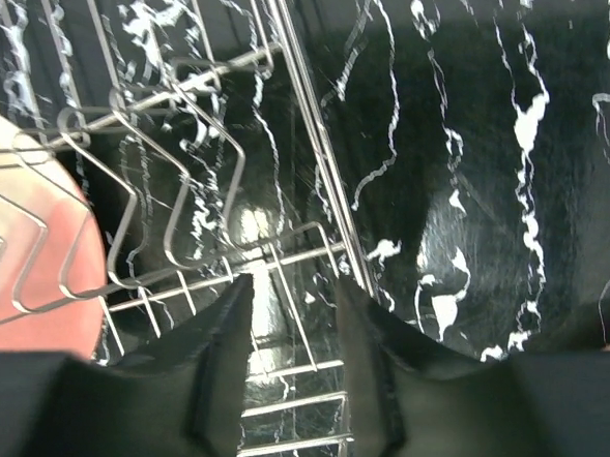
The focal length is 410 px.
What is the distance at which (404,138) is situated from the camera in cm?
22.5

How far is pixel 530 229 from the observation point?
21.7cm

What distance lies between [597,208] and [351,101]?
0.460 ft

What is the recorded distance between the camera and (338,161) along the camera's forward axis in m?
0.23

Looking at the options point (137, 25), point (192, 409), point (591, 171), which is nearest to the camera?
point (192, 409)

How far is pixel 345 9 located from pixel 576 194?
15.8cm

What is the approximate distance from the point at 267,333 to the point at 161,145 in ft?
0.45

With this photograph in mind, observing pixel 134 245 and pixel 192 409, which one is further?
pixel 134 245

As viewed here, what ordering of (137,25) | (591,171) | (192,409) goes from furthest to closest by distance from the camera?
(137,25)
(591,171)
(192,409)

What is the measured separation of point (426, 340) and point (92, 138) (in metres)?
0.26

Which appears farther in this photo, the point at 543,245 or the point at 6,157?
the point at 6,157

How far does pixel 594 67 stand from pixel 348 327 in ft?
0.63

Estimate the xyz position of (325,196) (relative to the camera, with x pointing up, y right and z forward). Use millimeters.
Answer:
(19, 12, 239)

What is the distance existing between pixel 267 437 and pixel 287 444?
0.01 metres

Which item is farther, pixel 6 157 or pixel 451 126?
pixel 6 157

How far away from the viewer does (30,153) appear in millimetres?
265

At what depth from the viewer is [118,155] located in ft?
0.87

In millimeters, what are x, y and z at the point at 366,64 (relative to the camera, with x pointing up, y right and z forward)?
(91, 34, 225)

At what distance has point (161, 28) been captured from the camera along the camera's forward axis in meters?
0.25

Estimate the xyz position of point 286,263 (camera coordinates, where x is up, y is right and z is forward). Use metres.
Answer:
(-0.021, -0.011, 0.250)

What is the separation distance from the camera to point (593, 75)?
7.96 inches

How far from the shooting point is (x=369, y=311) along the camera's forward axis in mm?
104

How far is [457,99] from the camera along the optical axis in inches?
8.54
